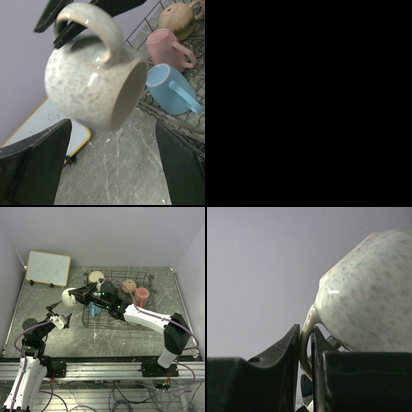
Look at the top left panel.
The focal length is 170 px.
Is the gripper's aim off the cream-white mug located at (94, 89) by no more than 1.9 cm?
Nope

